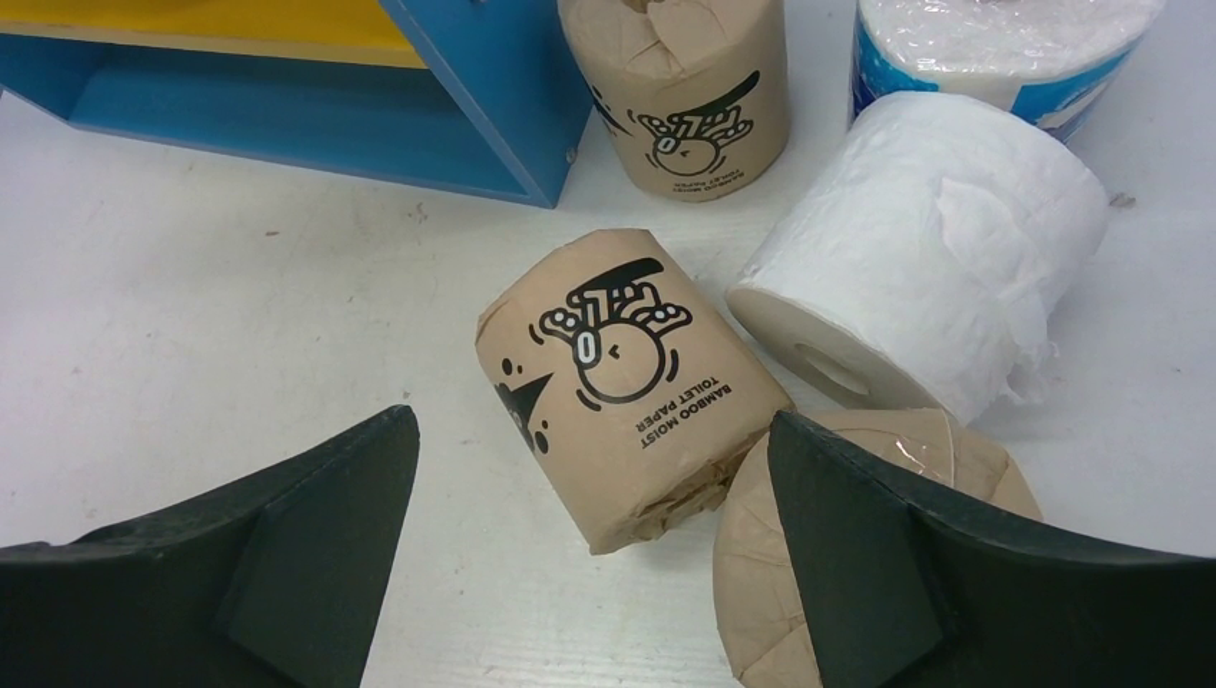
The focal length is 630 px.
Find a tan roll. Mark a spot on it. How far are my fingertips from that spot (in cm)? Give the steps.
Where the fingertips would meet: at (590, 419), depth ≈ 14.9 cm
Tan roll: at (633, 389), depth ≈ 24.0 cm
Ahead = object depth - fingertip depth = 24.0 - 14.9 = 9.1 cm
Right of the fingertips ≈ 1.4 cm
Down from the fingertips ≈ -0.1 cm
Total distance = sqrt(ahead^2 + right^2 + down^2) = sqrt(9.1^2 + 1.4^2 + (-0.1)^2) = 9.2 cm
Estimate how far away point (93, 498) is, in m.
0.437
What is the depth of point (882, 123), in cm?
24.2
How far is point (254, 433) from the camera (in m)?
0.412
